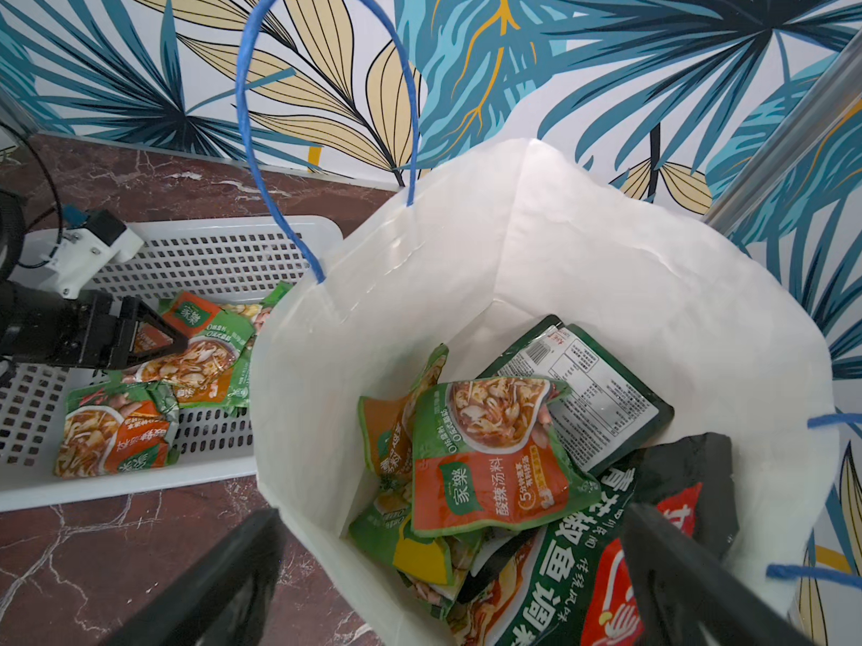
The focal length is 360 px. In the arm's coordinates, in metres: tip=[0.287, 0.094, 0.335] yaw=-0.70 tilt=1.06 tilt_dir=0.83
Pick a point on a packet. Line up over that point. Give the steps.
Packet: at (120, 420)
Spot straight below the gripper: (429, 560)
Offset right in the picture ≈ -0.325 m
Offset up in the picture ≈ 0.111 m
Picture right, in the arm's axes = (cos(yaw), sin(yaw)) = (cos(-0.70), sin(-0.70)) = (0.765, -0.644)
Picture up, in the arm's axes = (-sin(yaw), cos(yaw)) = (0.644, 0.765)
Move = offset right · picture right + offset up · picture up = -0.325 · (0.765, -0.644) + 0.111 · (0.644, 0.765) = (-0.177, 0.294) m
New position = tip + move = (0.287, 0.094) + (-0.177, 0.294) = (0.110, 0.388) m
Distance to move = √((-0.177)² + 0.294²) = 0.343 m
Already lined up (within 0.02 m)? 0.343 ≥ 0.02, so no
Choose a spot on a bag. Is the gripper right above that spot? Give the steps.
Bag: at (515, 243)
Spot straight below the gripper: (429, 560)
Offset right in the picture ≈ 0.068 m
Offset up in the picture ≈ 0.236 m
Picture right, in the arm's axes = (cos(yaw), sin(yaw)) = (cos(-0.70), sin(-0.70)) = (0.765, -0.644)
Picture up, in the arm's axes = (-sin(yaw), cos(yaw)) = (0.644, 0.765)
Move = offset right · picture right + offset up · picture up = 0.068 · (0.765, -0.644) + 0.236 · (0.644, 0.765) = (0.204, 0.137) m
New position = tip + move = (0.287, 0.094) + (0.204, 0.137) = (0.491, 0.231) m
Distance to move = √(0.204² + 0.137²) = 0.246 m
Lined up (within 0.02 m)? 0.246 ≥ 0.02, so no
